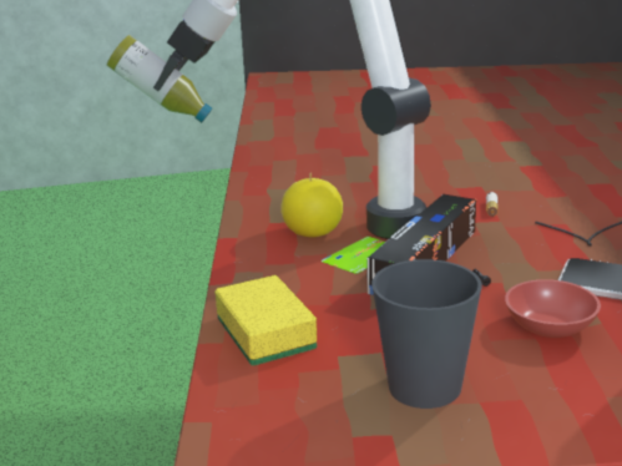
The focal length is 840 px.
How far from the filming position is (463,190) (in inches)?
45.70

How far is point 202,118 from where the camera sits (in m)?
1.330

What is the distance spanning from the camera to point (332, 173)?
1.241 m

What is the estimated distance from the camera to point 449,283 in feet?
2.377

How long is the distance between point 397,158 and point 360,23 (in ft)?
0.529

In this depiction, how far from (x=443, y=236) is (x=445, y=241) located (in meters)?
0.012

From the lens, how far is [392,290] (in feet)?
2.377

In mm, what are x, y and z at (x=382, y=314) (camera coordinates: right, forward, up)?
(58, 679, -66)

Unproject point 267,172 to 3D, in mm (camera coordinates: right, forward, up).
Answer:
(-64, 1256, 90)

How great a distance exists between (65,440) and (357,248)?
149.0 centimetres

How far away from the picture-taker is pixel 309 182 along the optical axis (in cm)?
101.2

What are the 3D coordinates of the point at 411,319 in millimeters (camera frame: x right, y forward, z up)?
(79, 656, -68)

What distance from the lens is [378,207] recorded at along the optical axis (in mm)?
1021

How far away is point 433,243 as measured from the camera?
0.909 metres

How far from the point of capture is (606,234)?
1.004 metres
